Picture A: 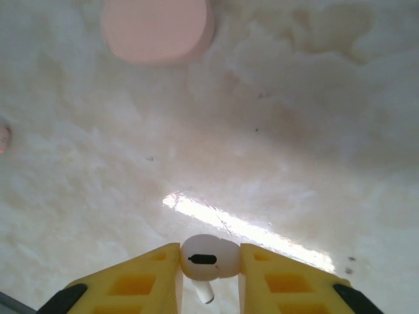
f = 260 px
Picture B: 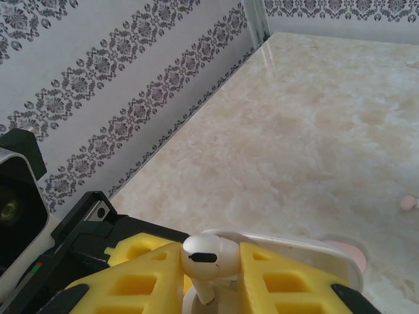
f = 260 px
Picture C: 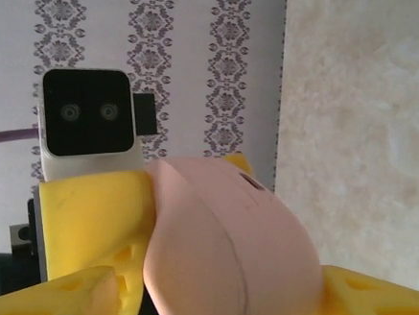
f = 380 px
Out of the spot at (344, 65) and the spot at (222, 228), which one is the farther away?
the spot at (344, 65)
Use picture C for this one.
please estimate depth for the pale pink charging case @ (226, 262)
8.0cm
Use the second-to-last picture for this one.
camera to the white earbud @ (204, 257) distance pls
8.2cm
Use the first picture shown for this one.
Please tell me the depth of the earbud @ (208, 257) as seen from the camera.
8.2cm
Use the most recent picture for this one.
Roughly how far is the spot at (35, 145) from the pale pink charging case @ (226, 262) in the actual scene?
56.0cm
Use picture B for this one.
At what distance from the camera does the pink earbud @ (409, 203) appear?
33.6cm
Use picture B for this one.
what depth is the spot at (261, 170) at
46.9cm
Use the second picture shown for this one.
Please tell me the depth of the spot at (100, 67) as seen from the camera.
52.1cm
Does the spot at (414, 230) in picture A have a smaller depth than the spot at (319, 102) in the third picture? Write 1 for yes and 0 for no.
1
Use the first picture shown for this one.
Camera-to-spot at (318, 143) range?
14.5cm
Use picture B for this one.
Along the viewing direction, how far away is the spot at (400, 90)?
45.3cm
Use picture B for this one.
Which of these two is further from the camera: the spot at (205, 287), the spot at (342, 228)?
the spot at (342, 228)
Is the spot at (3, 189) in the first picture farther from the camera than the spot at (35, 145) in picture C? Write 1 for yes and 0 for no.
0
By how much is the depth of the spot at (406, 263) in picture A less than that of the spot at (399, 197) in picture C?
21.9cm
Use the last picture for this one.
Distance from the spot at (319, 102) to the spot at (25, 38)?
43.2cm
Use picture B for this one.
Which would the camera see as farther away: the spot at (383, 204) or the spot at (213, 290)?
the spot at (383, 204)
